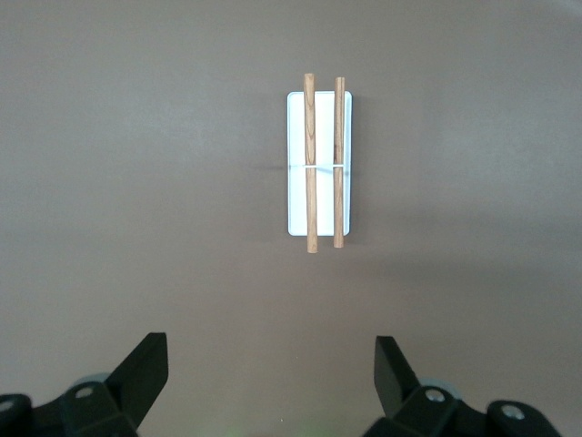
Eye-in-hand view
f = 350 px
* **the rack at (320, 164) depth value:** 52 cm.
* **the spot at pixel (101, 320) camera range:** 64 cm.
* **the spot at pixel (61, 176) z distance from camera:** 61 cm.
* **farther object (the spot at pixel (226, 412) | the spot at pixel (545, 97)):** The spot at pixel (226, 412).
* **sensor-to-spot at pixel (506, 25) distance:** 55 cm.
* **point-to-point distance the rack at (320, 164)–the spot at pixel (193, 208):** 24 cm.
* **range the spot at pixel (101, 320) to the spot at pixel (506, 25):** 85 cm.
